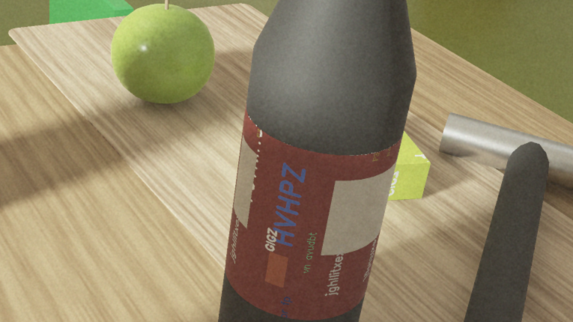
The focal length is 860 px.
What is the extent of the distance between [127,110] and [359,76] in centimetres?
28.9

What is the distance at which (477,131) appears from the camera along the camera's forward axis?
1.757 ft

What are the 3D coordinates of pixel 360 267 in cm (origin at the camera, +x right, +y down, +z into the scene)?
(2.9, 4.1, 33.4)

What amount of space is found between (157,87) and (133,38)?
0.110 feet

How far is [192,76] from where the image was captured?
0.534m

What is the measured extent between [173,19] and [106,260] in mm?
179

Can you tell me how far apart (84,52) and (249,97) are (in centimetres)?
32.9

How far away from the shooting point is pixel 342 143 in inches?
11.63

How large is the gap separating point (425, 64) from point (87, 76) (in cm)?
26.7

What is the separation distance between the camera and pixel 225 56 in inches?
25.16

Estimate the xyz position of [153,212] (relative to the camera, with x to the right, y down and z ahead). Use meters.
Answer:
(-0.071, 0.027, 0.455)

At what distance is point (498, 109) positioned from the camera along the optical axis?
0.628 meters

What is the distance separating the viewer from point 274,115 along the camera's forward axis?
29.8 centimetres

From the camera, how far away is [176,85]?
53.1cm

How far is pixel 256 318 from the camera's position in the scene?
34.0 centimetres

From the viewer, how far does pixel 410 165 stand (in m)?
0.486

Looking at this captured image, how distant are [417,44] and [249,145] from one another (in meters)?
0.431

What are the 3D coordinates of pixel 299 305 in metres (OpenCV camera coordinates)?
(0.005, 0.056, 0.331)
